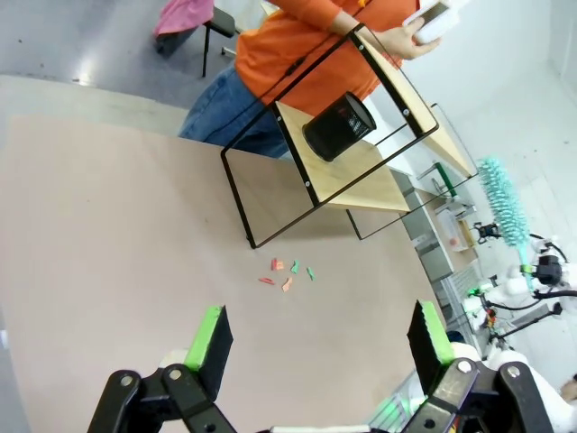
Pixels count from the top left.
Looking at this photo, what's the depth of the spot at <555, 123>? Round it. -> approx. 107in
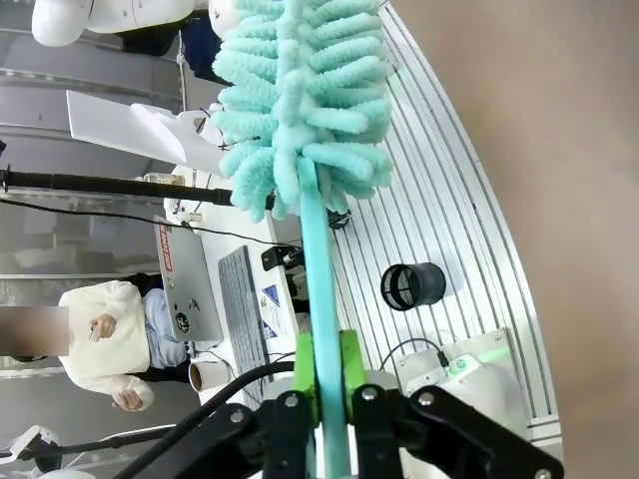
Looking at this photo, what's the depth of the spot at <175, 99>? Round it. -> approx. 121in
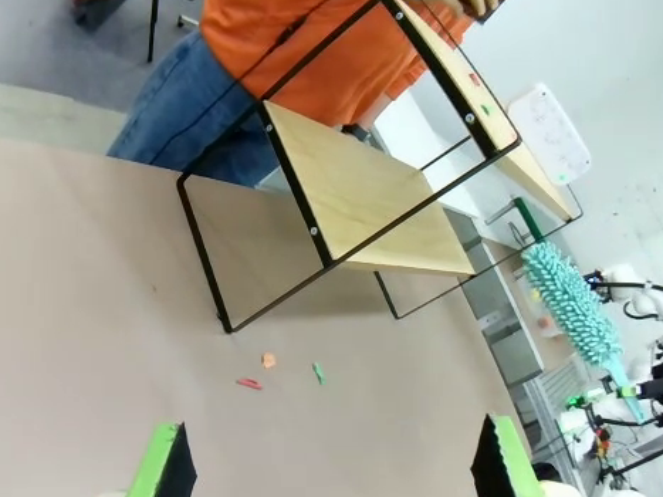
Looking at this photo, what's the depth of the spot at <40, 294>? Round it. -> approx. 16in
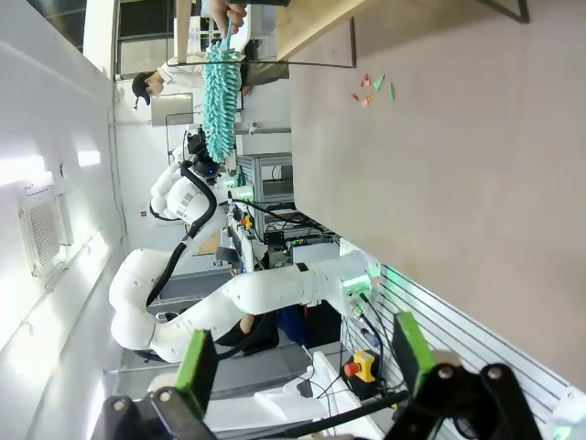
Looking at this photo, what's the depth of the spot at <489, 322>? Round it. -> approx. 15in
